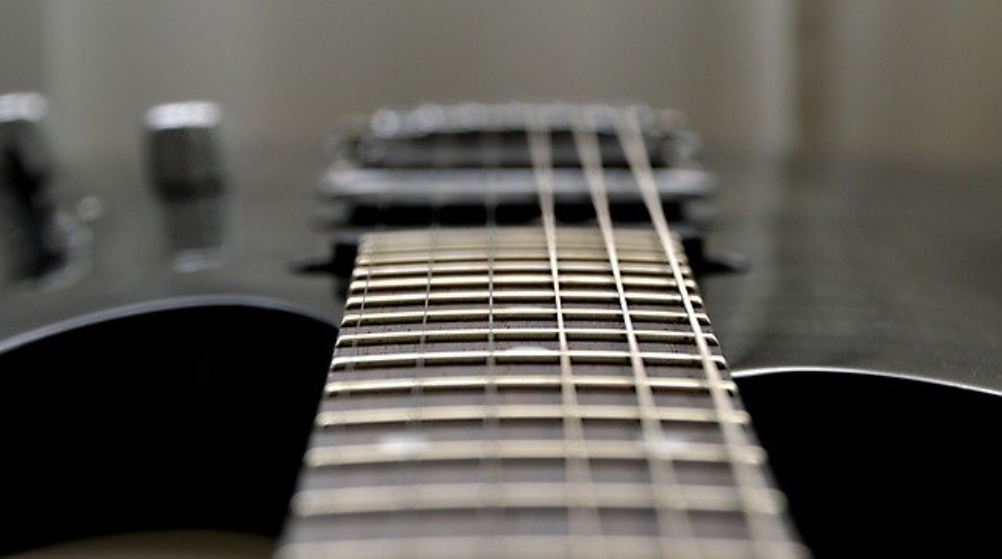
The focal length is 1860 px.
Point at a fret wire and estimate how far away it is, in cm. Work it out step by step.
Pixel: (533, 497)
Edges: (293, 497), (782, 497)
Size in the image = 782 - 293 = 489 px
Real size ~ 5.7 cm
Depth = focal length * real size / size in the image = 1860 * 5.7 / 489 = 21.7 cm
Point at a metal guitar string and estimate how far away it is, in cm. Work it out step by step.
Pixel: (567, 375)
Edges: (536, 111), (605, 553)
Size in the image = sqrt((605 - 536)**2 + (553 - 111)**2) = 447 px
Real size ~ 5.9 cm
Depth = focal length * real size / size in the image = 1860 * 5.9 / 447 = 24.6 cm
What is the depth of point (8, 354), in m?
0.302
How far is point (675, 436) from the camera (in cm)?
23.2
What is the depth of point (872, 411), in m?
0.280
